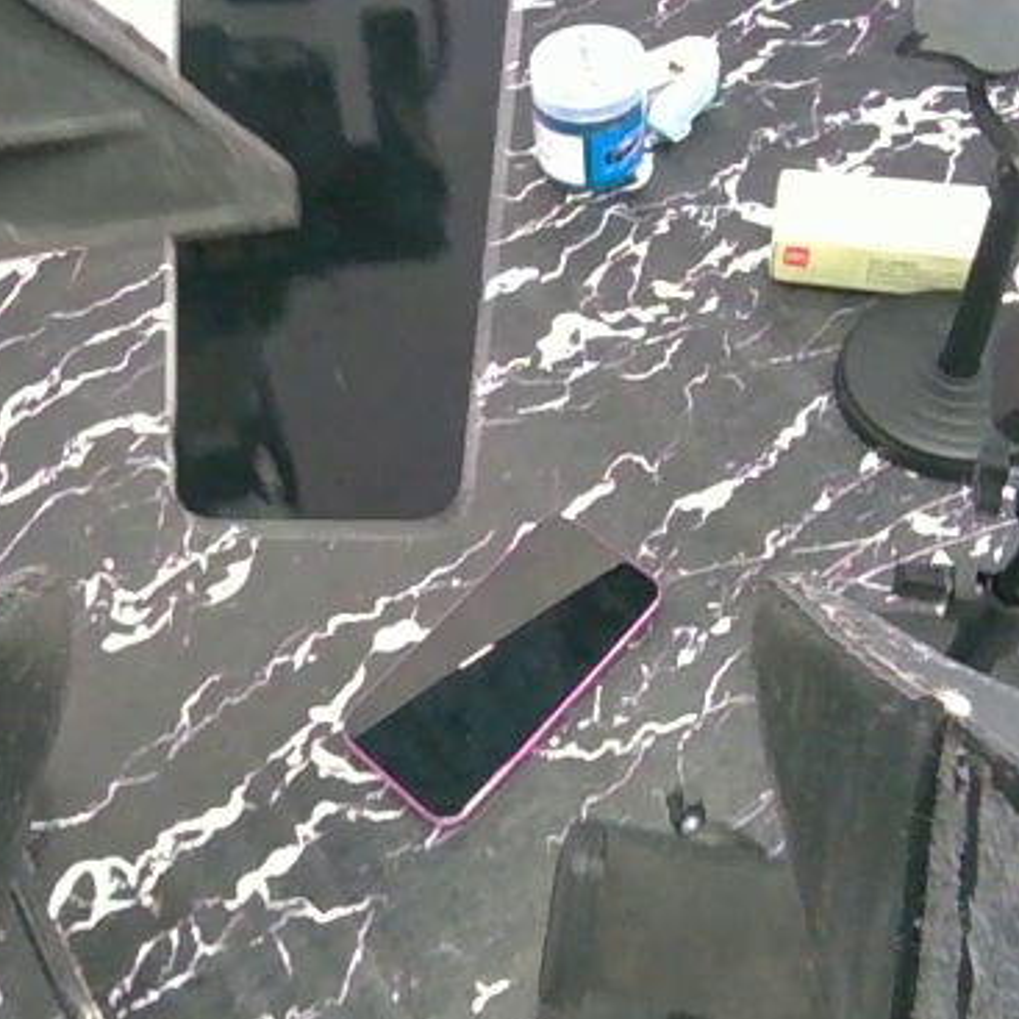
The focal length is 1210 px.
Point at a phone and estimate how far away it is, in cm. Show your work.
Location: (453, 717)
Edge pixels: (389, 783), (619, 553)
Apparent span = √((619 − 389)² + (783 − 553)²) = 325 px
Physical span ≈ 14.7 cm
Depth = focal length × physical span / apparent span = 1210 × 14.7 / 325 = 54.7 cm
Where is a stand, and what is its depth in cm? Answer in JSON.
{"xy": [912, 384], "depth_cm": 58.7}
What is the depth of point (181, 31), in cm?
24.2
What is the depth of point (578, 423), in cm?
61.4
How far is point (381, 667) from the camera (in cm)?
54.5
